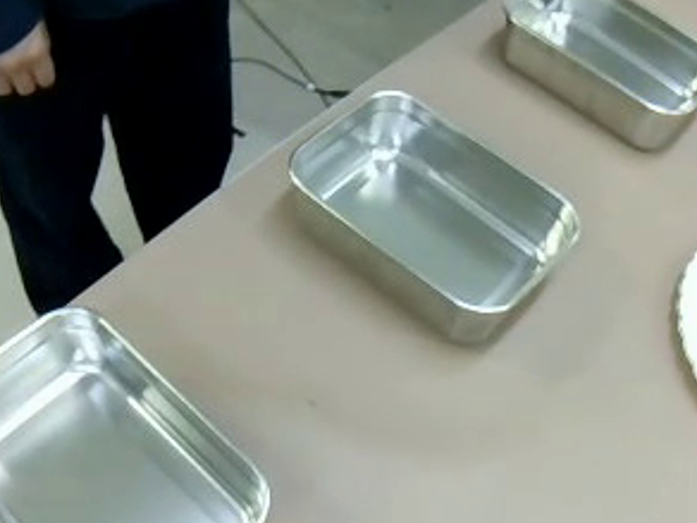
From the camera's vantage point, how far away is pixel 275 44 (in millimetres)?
2103

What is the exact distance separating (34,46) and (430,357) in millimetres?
494

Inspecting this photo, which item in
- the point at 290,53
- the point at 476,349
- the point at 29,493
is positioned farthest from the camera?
the point at 290,53

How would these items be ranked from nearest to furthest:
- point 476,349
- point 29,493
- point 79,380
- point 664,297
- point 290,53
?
point 29,493 → point 79,380 → point 476,349 → point 664,297 → point 290,53

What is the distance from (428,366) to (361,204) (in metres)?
0.136

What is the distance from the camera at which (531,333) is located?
58.7 centimetres

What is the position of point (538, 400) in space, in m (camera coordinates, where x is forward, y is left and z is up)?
(0.555, -0.125, -0.089)

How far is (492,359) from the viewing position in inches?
22.47

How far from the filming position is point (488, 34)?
0.777 meters

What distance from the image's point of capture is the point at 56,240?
116.1 centimetres

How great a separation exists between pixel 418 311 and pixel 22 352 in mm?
254

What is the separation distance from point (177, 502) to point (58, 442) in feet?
0.277

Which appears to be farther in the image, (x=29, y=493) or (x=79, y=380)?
(x=79, y=380)

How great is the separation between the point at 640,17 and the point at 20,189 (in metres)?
0.775

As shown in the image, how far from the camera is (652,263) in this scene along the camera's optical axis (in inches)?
25.05

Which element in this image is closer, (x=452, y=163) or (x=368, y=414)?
(x=368, y=414)

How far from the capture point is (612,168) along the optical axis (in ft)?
2.268

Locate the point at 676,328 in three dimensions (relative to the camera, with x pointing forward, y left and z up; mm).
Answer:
(604, -241, -45)

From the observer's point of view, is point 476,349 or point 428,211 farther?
point 428,211

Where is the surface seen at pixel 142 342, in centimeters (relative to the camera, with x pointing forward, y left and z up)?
(54.8, 13.4, -5.1)

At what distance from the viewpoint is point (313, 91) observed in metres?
2.014

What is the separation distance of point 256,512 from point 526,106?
17.23 inches

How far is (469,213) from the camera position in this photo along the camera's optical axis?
2.075 ft
